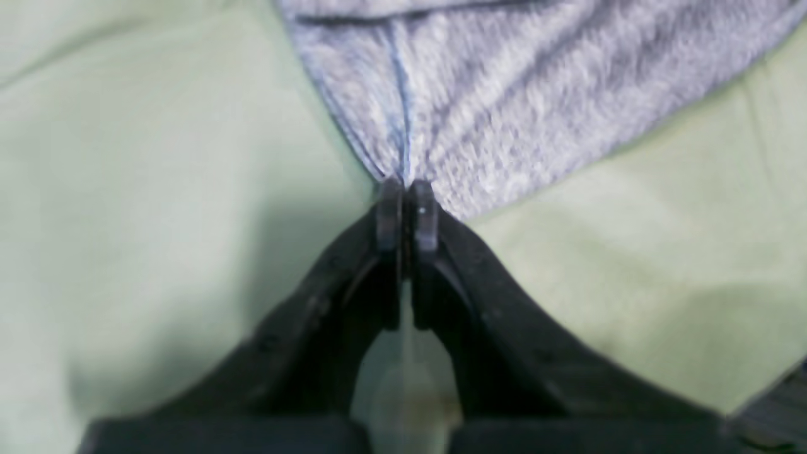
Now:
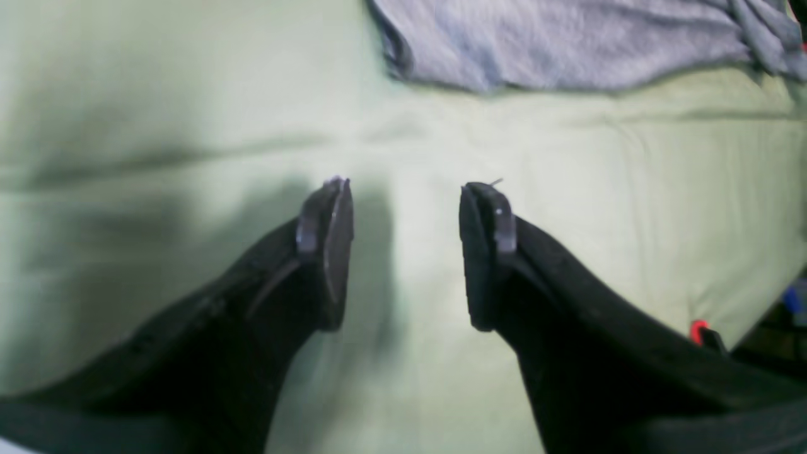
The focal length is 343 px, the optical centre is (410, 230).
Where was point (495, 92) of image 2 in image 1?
out of view
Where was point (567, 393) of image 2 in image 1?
on the gripper
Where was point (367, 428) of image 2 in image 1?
hidden
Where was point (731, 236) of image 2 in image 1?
out of view
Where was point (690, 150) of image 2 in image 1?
out of view
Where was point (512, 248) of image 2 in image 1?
on the gripper
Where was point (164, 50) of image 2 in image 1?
out of view
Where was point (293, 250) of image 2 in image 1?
on the gripper
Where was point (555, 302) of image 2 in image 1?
on the gripper
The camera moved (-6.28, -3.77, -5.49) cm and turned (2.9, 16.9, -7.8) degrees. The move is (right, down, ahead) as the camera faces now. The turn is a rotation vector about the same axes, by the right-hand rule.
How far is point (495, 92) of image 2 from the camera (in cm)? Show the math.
Match in image 1: out of view, so can't triangulate
Depth by eye ~ 17.8 cm
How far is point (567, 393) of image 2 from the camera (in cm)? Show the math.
Match in image 1: it moves with the camera, so can't triangulate
Depth by eye ~ 6.7 cm
